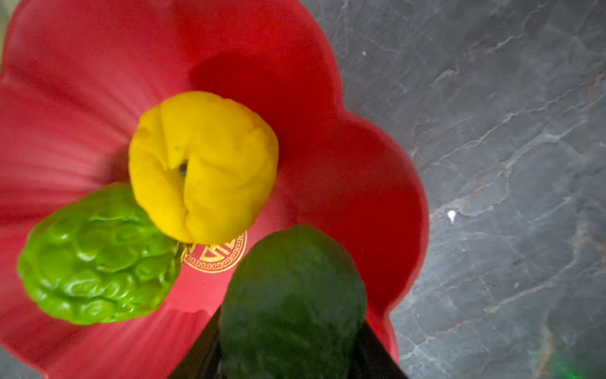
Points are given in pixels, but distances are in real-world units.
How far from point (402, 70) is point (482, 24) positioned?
0.045 m

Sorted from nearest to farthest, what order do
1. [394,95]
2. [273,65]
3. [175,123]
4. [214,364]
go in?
[214,364], [175,123], [273,65], [394,95]

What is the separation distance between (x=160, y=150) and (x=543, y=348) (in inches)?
9.99

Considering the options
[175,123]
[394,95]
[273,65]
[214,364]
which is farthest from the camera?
[394,95]

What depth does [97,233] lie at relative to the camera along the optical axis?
10.3cm

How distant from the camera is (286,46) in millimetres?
94

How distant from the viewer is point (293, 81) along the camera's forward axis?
0.342ft

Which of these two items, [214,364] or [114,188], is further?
[114,188]

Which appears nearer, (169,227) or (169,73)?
(169,227)

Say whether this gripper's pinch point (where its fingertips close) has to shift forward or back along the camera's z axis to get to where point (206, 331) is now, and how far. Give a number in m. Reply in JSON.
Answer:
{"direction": "back", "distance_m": 0.022}

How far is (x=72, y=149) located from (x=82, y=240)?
0.234 feet

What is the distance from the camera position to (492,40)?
0.118 meters

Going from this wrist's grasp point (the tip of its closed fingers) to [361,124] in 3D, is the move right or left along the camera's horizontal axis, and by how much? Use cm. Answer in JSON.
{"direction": "right", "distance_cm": 3.1}

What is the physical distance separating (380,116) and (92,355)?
0.243 m

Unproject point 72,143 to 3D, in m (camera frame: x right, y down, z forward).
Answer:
(-0.136, -0.027, 0.133)

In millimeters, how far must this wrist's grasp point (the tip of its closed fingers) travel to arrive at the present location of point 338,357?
35

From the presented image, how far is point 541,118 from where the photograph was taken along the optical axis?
12.1cm

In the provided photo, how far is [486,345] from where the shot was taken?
146mm

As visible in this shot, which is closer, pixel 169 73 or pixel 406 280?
pixel 406 280

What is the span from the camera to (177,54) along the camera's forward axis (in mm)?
112

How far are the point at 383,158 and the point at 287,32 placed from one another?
65 mm

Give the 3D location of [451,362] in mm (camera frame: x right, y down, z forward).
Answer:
(116, 115, 151)

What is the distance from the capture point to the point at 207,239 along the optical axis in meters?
0.090

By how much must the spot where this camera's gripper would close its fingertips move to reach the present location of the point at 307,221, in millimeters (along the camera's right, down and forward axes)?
(13, -30, 48)

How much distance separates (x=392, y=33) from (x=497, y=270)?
0.507 ft

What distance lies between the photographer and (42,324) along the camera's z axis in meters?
0.139

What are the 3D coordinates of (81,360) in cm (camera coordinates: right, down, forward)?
(-13.9, 10.6, 14.1)
